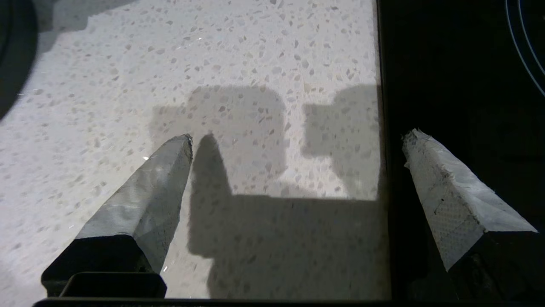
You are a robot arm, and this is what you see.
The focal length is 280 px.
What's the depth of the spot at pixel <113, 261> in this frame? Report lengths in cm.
~7.1 cm
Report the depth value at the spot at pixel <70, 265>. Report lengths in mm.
~68 mm
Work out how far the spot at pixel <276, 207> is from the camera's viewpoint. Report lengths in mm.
~142 mm
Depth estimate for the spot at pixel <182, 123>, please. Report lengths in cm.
~15.7 cm
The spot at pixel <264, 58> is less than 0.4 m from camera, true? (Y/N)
Y
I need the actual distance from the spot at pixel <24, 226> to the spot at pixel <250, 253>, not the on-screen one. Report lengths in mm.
~129 mm
